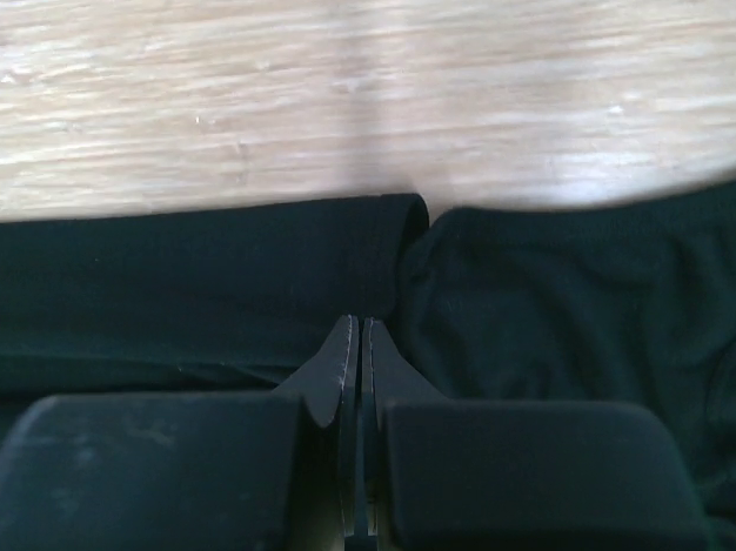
From the lens, the cloth @ [205, 276] is about twenty-two centimetres away.
The estimated depth of point [192, 277] from the camera is twenty-two centimetres.
Taking depth into account, point [40, 145] and the cloth @ [205, 276] are ten centimetres apart.
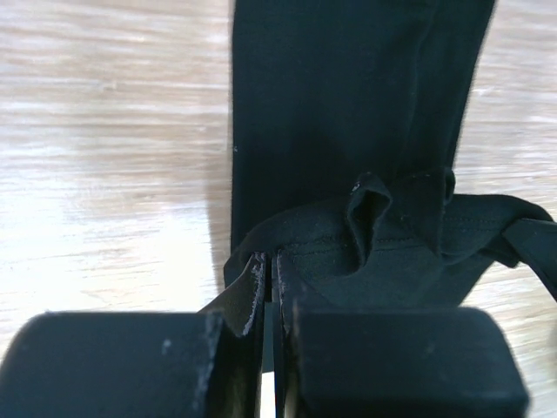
From the lens, point [403, 79] is about twenty-two centimetres away.
The estimated depth of point [357, 402] from the camera is three centimetres.
Taking depth into account, point [440, 396] and the black cloth @ [348, 104] are twenty centimetres apart.
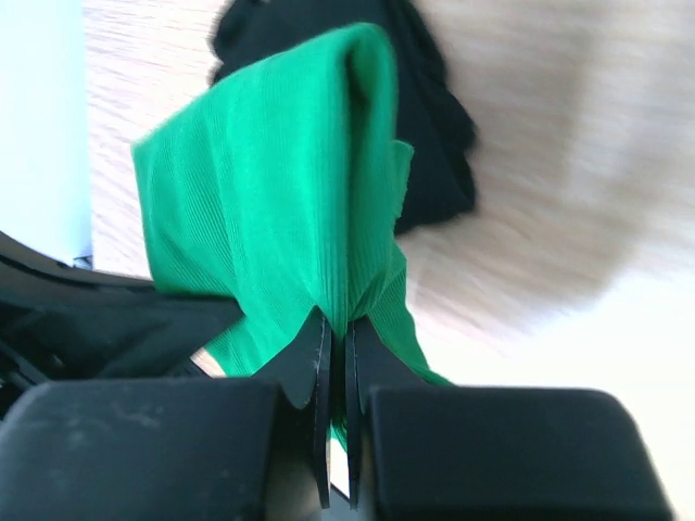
From the lens, the green cloth @ [270, 186] is about fourteen centimetres away.
The estimated depth of point [483, 242] from the camera is twenty-eight centimetres.
Taking depth into account, the green cloth @ [270, 186] and point [264, 303] are six centimetres apart.
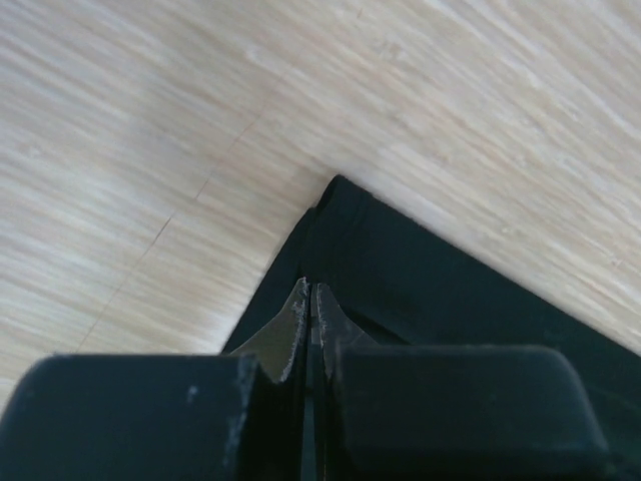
From the lens, point [77, 63] is about seventeen centimetres away.
The estimated depth of the cloth @ [421, 291] from the camera is twenty-two centimetres.
Taking depth into account, point [404, 216] and point [287, 75] are nine centimetres apart.
